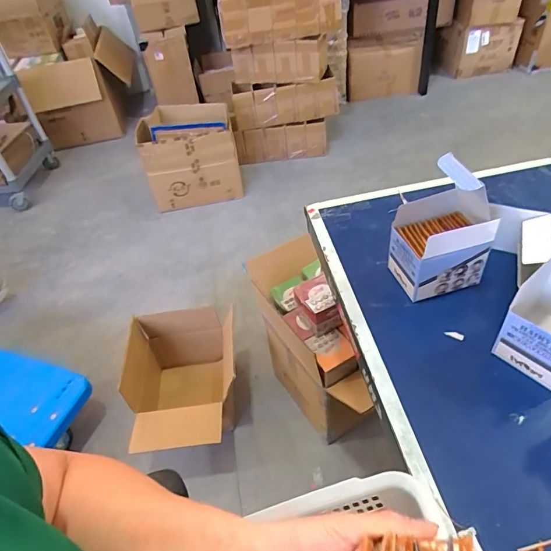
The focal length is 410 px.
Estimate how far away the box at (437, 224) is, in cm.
53.9
